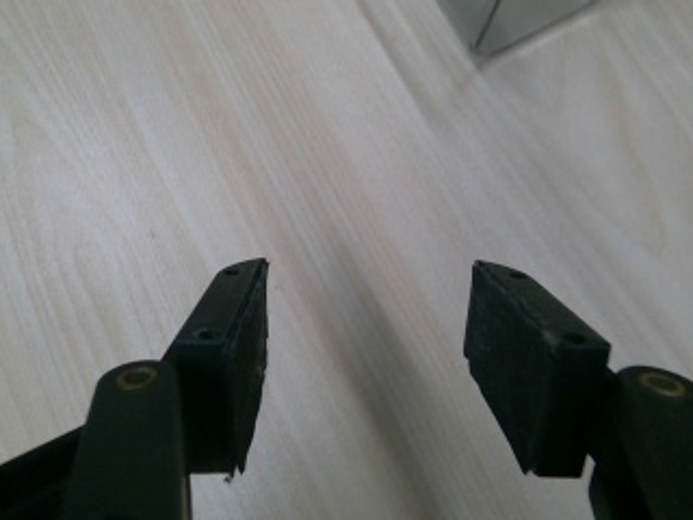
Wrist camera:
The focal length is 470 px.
What's the depth to the point at [371, 57]?
A) 16 cm
B) 32 cm
A)
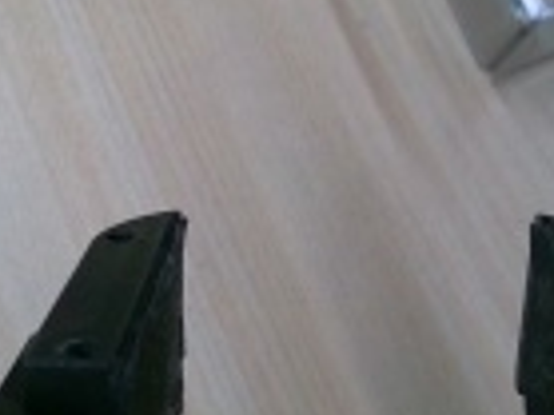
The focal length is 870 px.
What's the depth to the point at [109, 349]?
A) 2 cm
B) 7 cm
C) 4 cm
D) 1 cm
B)
